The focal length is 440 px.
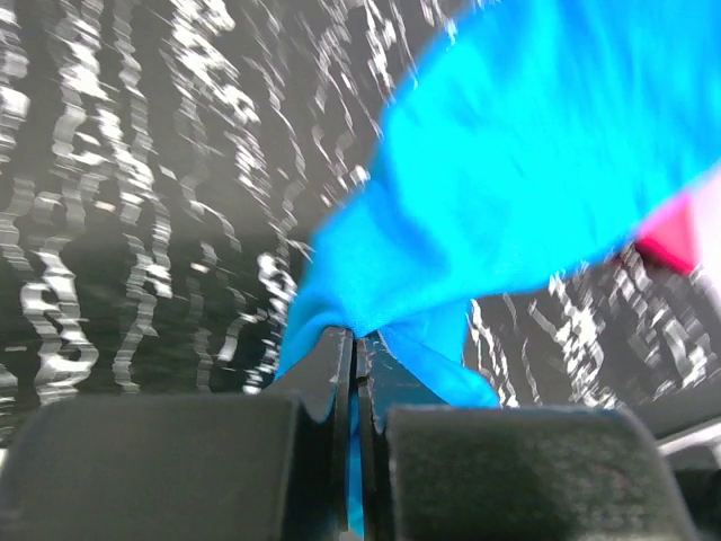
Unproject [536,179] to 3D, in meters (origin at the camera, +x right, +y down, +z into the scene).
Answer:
(0.078, -0.042, 0.195)

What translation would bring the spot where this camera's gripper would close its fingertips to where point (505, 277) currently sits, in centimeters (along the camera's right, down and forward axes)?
(6.3, -1.8, 3.8)

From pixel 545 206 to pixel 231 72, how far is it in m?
0.380

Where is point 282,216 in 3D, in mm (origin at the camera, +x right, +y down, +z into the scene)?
(-73, -52, 399)

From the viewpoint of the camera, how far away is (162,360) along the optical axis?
1.038 ft

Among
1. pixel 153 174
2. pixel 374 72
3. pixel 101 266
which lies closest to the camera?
pixel 101 266

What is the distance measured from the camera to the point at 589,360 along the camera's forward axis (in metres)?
0.453

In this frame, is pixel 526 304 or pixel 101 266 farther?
pixel 526 304

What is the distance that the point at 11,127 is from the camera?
349 millimetres

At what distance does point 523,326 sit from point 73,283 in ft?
1.297

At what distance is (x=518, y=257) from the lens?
0.190m

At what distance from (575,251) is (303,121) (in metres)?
0.337

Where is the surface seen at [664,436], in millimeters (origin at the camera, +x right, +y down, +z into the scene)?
(307, 165, 442)

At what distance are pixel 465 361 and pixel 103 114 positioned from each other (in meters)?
0.391

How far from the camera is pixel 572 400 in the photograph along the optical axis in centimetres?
42.4

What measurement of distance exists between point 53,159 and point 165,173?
0.273 ft

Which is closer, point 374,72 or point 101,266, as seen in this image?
point 101,266

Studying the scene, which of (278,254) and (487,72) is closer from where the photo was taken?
(487,72)

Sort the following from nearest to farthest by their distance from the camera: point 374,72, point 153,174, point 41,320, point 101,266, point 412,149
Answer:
point 412,149 → point 41,320 → point 101,266 → point 153,174 → point 374,72

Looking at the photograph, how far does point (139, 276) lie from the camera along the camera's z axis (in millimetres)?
335

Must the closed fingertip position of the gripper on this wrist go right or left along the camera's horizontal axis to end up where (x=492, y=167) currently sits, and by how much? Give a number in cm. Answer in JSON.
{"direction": "right", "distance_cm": 5.9}

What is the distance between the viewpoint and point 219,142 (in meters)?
0.410

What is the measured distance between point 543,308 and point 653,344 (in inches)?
5.98

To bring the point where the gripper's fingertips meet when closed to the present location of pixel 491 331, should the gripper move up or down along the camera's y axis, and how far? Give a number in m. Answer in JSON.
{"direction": "down", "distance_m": 0.036}

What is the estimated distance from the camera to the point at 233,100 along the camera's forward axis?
436 millimetres

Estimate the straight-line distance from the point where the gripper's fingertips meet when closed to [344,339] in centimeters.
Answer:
3.3

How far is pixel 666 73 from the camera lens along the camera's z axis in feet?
0.646
